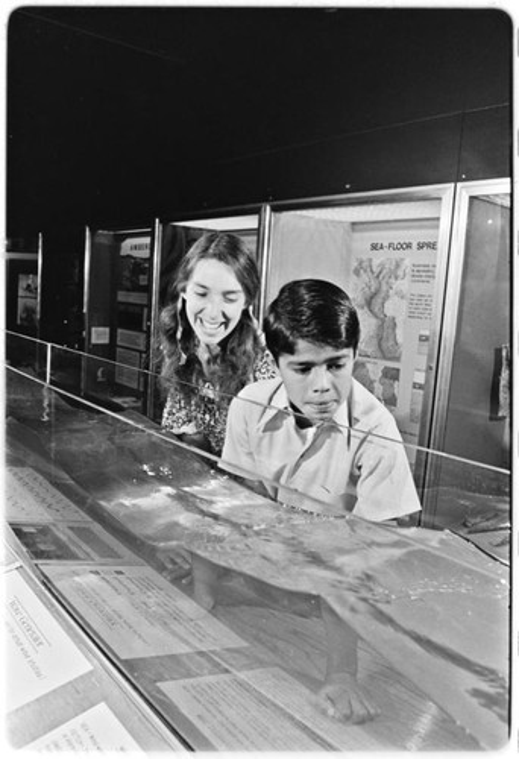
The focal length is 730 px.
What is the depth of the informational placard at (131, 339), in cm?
214.1
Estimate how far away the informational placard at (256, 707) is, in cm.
93.5
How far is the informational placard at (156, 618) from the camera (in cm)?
123.0
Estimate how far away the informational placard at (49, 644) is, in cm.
115.3
